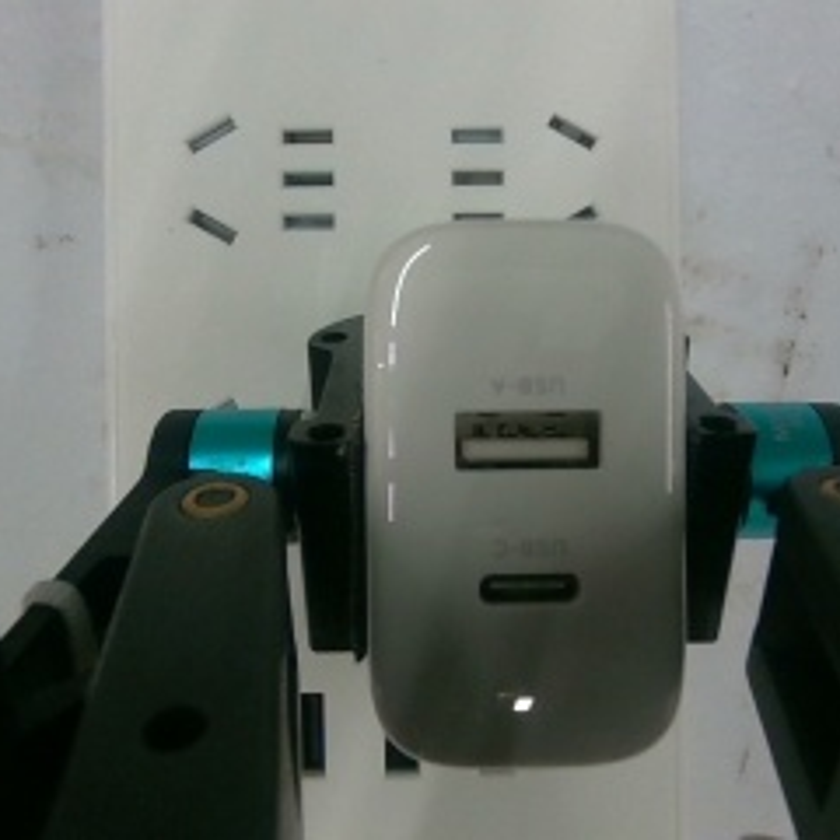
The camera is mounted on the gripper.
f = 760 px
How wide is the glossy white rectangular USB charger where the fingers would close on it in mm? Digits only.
31
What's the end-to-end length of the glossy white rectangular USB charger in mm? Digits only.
53
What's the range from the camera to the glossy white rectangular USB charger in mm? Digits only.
74
